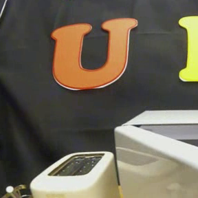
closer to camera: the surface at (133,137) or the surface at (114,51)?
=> surface at (133,137)
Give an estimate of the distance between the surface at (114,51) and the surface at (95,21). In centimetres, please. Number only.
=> 16.2
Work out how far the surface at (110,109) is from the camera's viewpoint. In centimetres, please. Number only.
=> 71.0
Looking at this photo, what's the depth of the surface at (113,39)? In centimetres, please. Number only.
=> 73.7
